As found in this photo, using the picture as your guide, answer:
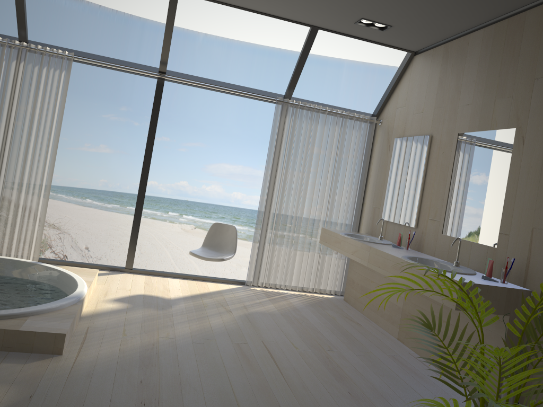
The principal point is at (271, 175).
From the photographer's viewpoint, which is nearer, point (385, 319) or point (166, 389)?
point (166, 389)

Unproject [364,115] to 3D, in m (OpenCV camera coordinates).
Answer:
(1.06, -0.68, 5.32)

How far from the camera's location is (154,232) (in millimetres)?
14950

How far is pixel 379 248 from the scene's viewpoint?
3.94 metres

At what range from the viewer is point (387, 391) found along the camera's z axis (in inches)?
116

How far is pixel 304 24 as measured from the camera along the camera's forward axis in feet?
15.0

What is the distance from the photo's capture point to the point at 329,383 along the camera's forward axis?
2.92 meters

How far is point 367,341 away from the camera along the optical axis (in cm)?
392

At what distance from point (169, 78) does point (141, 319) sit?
2.44 metres

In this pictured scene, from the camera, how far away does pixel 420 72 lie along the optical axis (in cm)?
472

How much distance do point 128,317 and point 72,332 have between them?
0.53 meters

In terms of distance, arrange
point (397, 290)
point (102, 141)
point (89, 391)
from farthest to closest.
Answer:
point (102, 141) → point (89, 391) → point (397, 290)

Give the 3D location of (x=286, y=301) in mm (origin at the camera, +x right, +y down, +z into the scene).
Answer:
(154, 1287, 4793)

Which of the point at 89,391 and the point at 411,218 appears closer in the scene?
the point at 89,391

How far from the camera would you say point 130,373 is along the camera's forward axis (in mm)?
2613

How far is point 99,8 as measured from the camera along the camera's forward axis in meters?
14.0

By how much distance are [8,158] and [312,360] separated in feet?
11.1

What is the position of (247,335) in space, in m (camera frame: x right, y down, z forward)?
(-0.18, 1.22, 3.57)

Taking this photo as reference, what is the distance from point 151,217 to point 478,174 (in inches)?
495

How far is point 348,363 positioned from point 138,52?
522 inches

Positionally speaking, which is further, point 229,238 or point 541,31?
point 229,238

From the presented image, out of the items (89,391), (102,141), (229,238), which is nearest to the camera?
(89,391)

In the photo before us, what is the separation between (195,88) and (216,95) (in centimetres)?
69
